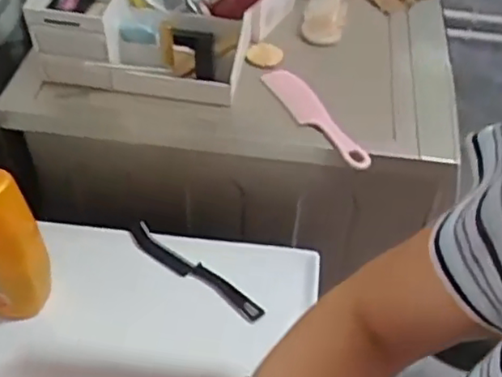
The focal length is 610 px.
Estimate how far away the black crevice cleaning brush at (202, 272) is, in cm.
77.6
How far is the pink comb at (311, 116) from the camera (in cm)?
79.0
